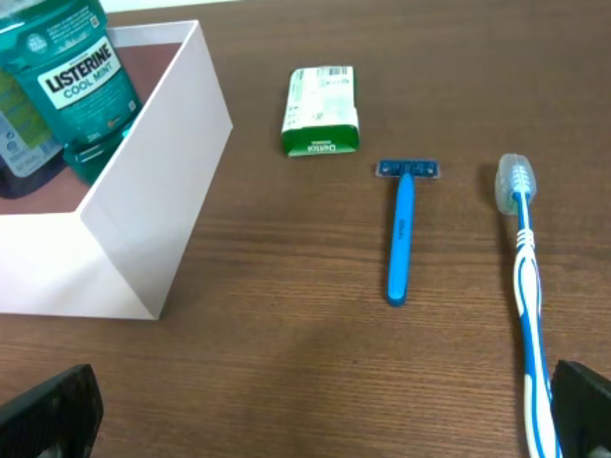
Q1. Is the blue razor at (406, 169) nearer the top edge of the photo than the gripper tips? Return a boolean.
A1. true

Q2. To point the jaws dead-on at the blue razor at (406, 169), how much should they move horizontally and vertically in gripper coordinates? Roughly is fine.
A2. right: 6 cm, down: 2 cm

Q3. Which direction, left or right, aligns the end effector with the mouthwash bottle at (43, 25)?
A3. left

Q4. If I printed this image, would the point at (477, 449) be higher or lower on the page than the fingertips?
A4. lower

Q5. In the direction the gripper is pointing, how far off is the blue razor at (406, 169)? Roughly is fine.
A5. 23 cm

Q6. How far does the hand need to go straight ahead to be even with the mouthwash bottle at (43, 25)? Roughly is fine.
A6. 22 cm

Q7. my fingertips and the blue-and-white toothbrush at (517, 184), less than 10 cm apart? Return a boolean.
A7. false

